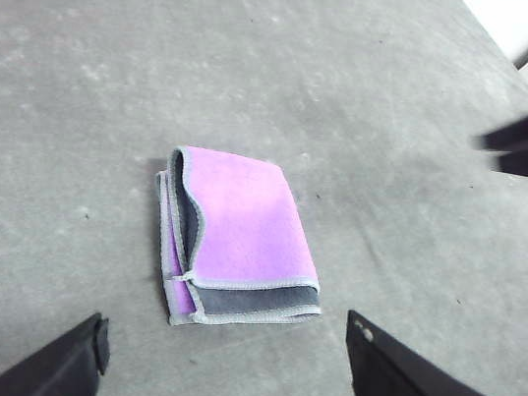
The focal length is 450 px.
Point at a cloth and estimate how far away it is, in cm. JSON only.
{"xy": [238, 264], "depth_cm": 32.5}
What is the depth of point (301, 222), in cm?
39.7
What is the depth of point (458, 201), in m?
0.525
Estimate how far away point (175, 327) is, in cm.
29.8
